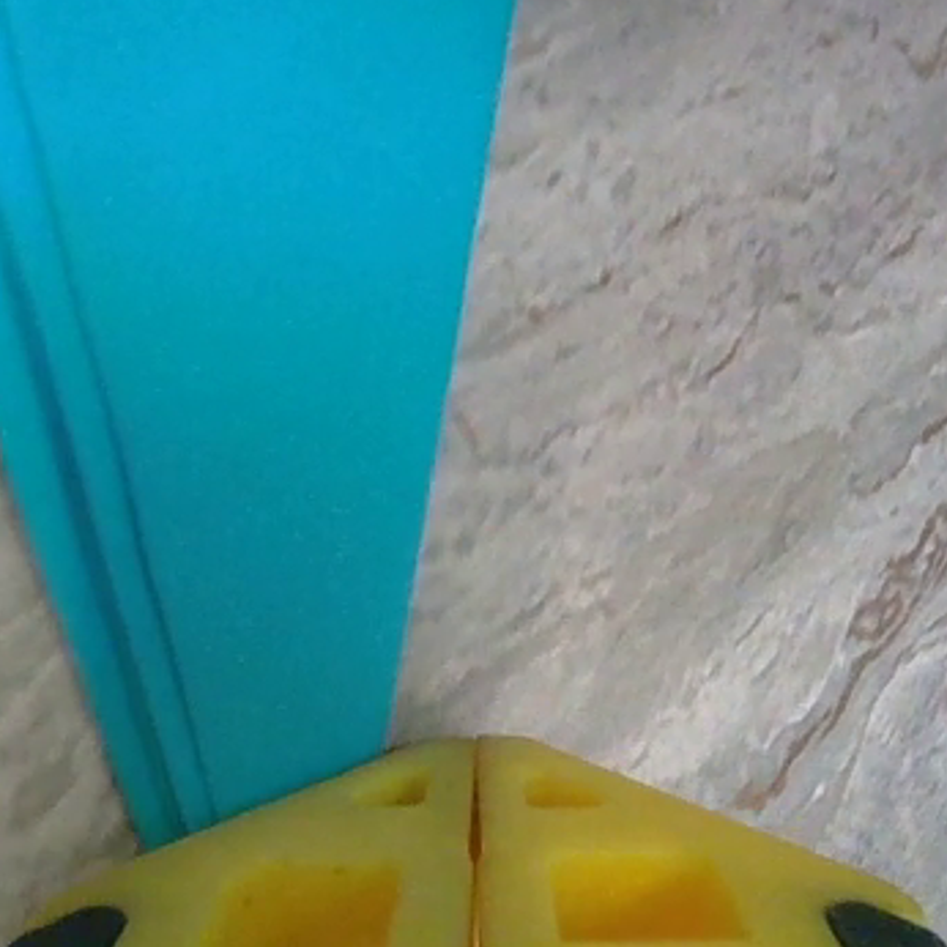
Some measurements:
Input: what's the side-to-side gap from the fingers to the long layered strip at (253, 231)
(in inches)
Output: left: 0.6 inches
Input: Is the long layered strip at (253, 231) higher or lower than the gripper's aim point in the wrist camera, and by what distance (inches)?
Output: up: 2.0 inches
